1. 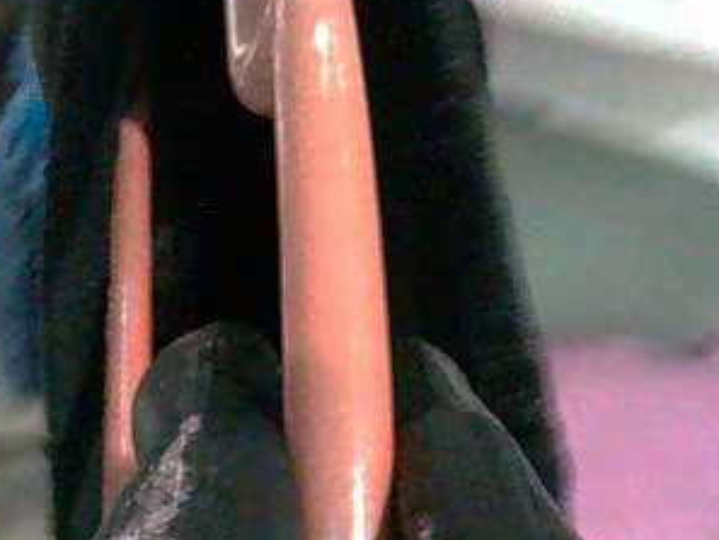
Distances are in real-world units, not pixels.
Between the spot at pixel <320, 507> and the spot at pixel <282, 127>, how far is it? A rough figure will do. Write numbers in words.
Three centimetres
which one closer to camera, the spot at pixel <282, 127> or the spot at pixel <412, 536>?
The spot at pixel <412, 536>
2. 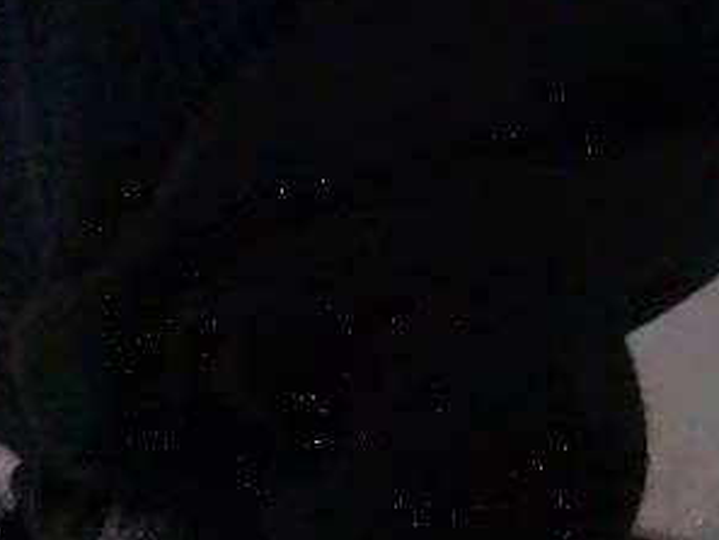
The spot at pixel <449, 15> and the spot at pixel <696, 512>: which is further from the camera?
The spot at pixel <696, 512>
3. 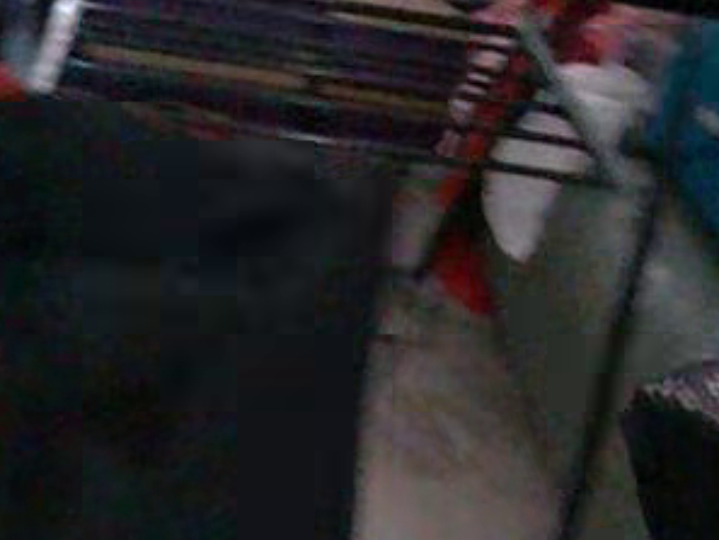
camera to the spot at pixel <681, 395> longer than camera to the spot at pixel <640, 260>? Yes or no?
No
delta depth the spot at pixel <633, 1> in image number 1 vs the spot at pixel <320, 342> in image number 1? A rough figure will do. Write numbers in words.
Eighty-four centimetres
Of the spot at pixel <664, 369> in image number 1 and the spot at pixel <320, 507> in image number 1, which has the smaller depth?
The spot at pixel <320, 507> in image number 1
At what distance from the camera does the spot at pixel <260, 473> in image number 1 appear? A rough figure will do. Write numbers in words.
Seven centimetres
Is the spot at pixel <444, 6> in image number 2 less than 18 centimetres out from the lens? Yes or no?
Yes
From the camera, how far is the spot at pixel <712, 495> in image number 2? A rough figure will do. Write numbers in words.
Eighty-one centimetres
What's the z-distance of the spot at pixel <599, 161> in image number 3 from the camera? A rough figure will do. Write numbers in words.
Eighty-seven centimetres
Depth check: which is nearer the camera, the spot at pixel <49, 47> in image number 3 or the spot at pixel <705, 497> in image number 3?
The spot at pixel <705, 497> in image number 3
